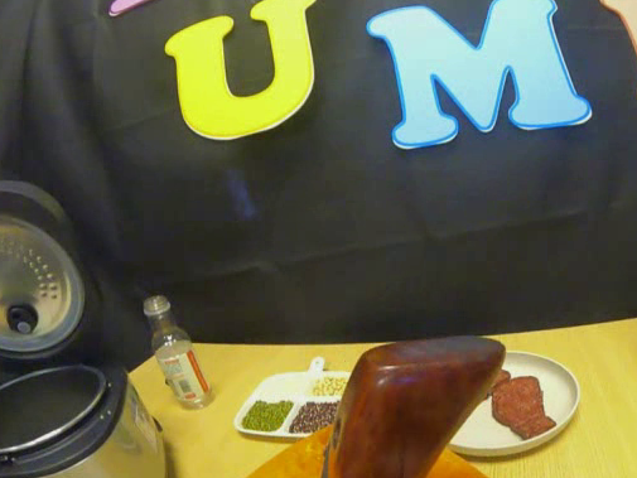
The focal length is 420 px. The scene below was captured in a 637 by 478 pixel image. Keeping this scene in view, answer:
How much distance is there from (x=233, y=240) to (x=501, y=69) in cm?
58.7

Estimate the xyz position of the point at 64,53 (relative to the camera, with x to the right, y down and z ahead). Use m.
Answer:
(-0.624, -0.505, 0.726)

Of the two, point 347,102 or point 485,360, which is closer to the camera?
point 485,360

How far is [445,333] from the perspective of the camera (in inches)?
27.09

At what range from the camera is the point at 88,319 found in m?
0.38

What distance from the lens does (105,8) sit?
27.30 inches

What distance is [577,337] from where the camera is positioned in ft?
1.70

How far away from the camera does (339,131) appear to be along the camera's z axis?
25.97 inches

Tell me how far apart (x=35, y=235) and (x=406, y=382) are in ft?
1.37

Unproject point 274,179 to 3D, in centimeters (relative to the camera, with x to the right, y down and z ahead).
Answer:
(-7.9, -11.8, 69.8)

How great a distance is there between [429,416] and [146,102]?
820mm

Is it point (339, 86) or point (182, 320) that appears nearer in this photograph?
point (339, 86)

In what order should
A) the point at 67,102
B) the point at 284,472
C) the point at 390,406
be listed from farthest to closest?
1. the point at 67,102
2. the point at 284,472
3. the point at 390,406

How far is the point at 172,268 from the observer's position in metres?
0.78

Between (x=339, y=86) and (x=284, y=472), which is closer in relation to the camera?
(x=284, y=472)

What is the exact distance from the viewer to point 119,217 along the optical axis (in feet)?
2.54

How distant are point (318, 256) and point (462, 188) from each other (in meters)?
0.28

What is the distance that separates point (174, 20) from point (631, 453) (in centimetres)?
105.0

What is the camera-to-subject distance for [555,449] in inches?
12.21

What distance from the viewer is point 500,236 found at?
63.1cm

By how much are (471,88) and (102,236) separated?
30.98 inches

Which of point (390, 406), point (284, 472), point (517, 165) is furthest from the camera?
point (517, 165)

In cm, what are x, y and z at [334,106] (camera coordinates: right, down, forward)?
(2.3, -25.6, 65.3)
